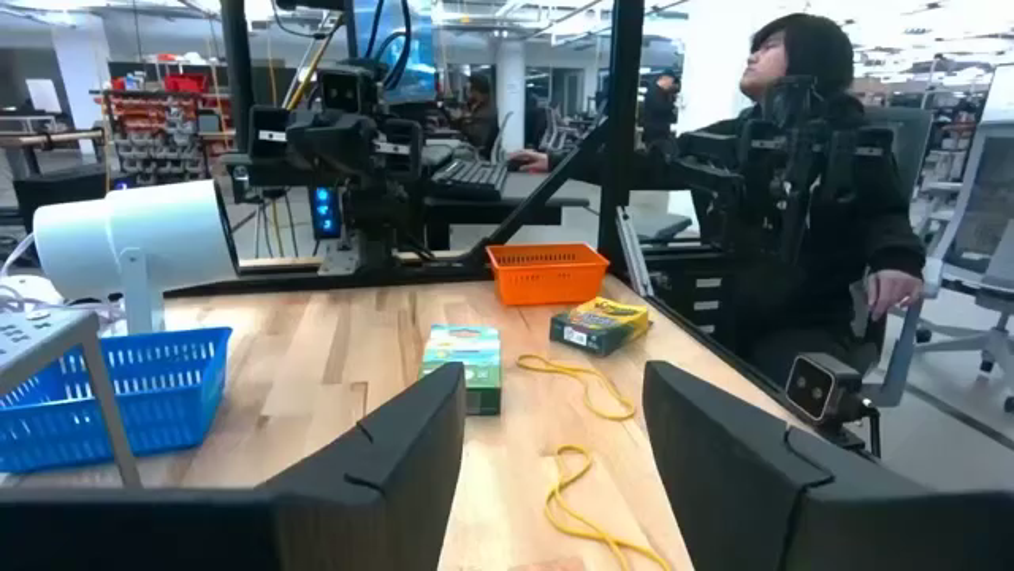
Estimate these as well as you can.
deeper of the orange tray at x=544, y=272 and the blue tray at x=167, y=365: the orange tray
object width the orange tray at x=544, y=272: 14.9 centimeters
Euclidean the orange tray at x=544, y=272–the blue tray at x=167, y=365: 42.5 centimeters
